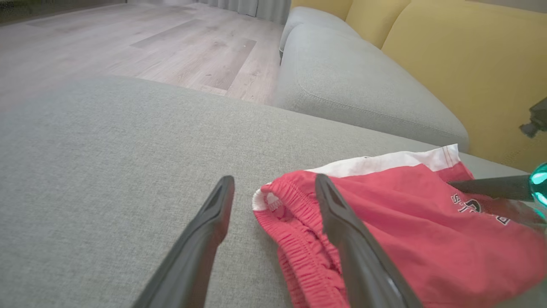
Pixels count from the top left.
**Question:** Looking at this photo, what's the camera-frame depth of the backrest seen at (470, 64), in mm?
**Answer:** Seen from the camera, the backrest seen at (470, 64) lies at a depth of 689 mm.

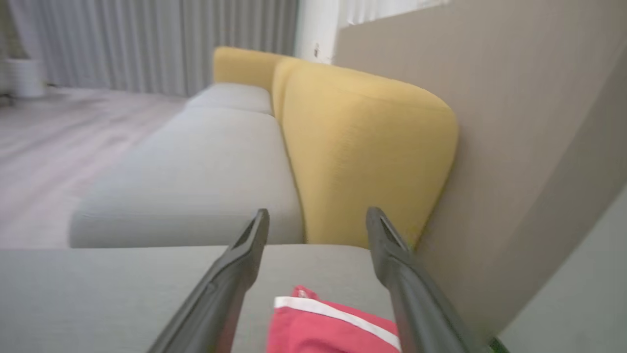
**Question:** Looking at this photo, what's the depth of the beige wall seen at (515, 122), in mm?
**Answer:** Seen from the camera, the beige wall seen at (515, 122) lies at a depth of 446 mm.

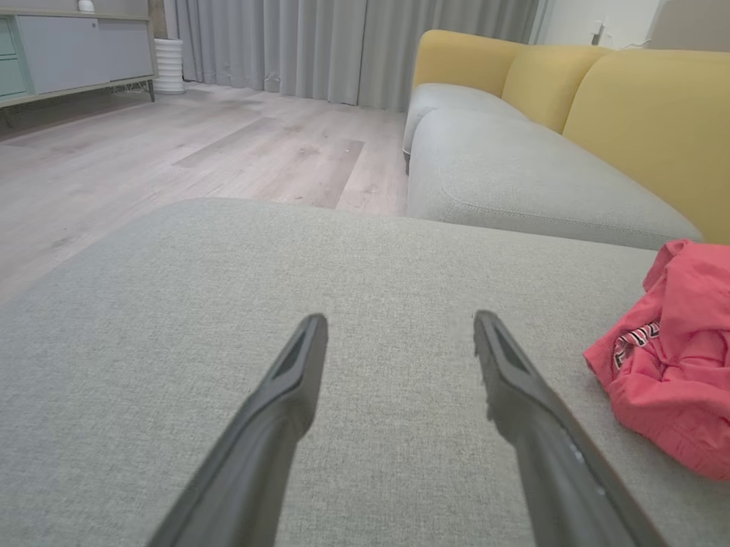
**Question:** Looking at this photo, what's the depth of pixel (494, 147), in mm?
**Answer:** Seen from the camera, pixel (494, 147) lies at a depth of 966 mm.

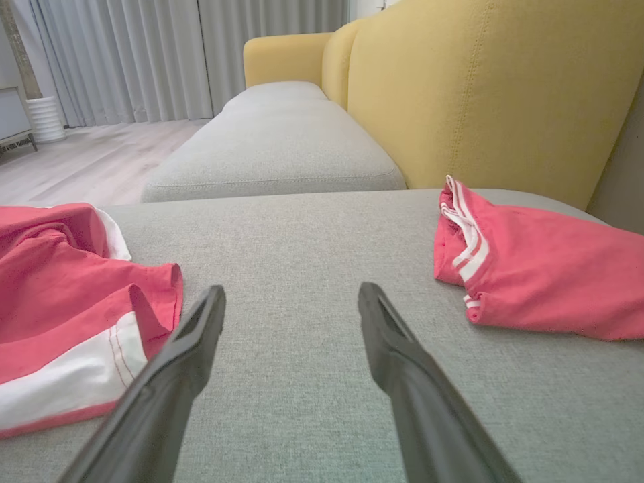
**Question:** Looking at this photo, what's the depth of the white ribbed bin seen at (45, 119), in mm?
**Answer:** Seen from the camera, the white ribbed bin seen at (45, 119) lies at a depth of 2698 mm.

